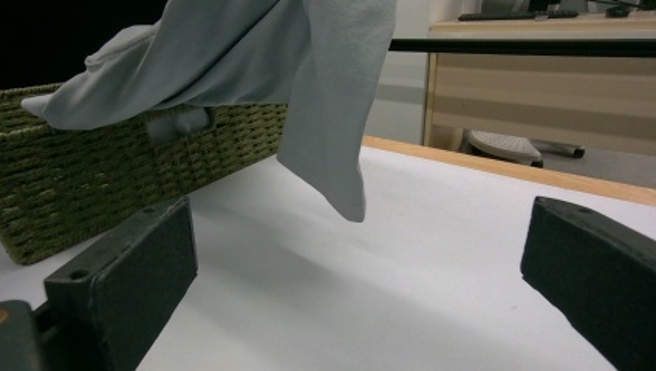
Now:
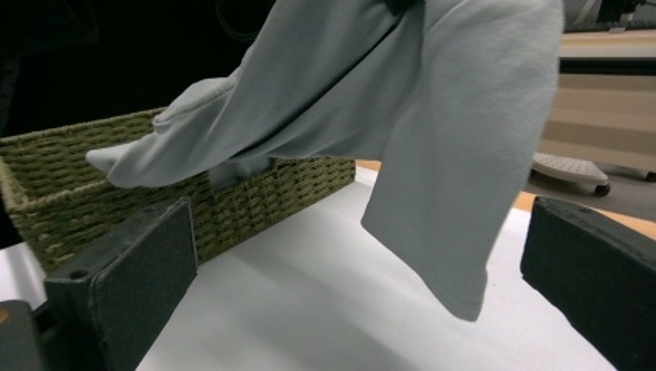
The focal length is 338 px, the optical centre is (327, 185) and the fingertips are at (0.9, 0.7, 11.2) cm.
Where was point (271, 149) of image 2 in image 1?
[199, 92]
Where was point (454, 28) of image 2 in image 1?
out of view
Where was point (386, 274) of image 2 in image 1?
[310, 212]
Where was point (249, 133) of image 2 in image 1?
[176, 74]
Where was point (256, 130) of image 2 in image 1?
[182, 71]
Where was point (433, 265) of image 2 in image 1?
[329, 181]
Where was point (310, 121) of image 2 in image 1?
[230, 64]
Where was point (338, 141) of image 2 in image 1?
[256, 87]
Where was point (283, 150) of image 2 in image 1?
[211, 95]
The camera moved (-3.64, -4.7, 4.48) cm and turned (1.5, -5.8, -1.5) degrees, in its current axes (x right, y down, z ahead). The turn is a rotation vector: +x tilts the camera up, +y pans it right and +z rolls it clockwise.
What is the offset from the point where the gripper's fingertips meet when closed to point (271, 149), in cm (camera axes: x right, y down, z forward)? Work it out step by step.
Match in image 1: (199, 92)
Lens distortion: small
Corrected for the turn = (199, 92) rotated by (-1.5, 5.8, 1.5) degrees = (240, 101)
Parallax in y = 101 − 149 = -48 px
Pixels from centre = 101 − 185 = -84 px
Depth = (focal length × move down − pixels from centre × move ahead) ÷ parallax = (338 × (-4.7) − (-84) × 4.48) ÷ (-48) = (-1588.6 − (-376.32)) ÷ (-48) = -1212.28 ÷ (-48) = 25.3 cm
Right of the camera = (x − centre x) × depth ÷ focal length = (271 − 327) × 25.3 ÷ 338 = -4.2 cm
Down from the camera = (y − centre y) × depth ÷ focal length = (149 − 185) × 25.3 ÷ 338 = -2.7 cm
From the fingertips = (right, down, depth) − fingertips = (-4.2, -2.7, 25.3) − (0.9, 0.7, 11.2) = (-5.1, -3.4, 14.1) cm
If I closed now, would that point be between the fingertips? no
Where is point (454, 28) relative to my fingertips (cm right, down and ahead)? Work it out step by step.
Match in image 1: out of view, so can't triangulate
Depth ≈ 15.3 cm
Right of the camera = (x − centre x) × depth ÷ focal length = (454 − 327) × 15.3 ÷ 338 = 5.7 cm
Down from the camera = (y − centre y) × depth ÷ focal length = (28 − 185) × 15.3 ÷ 338 = -7.1 cm
From the fingertips = (right, down, depth) − fingertips = (5.7, -7.1, 15.3) − (0.9, 0.7, 11.2) = (4.8, -7.8, 4.1) cm
If I closed now, would that point be between the fingertips? no
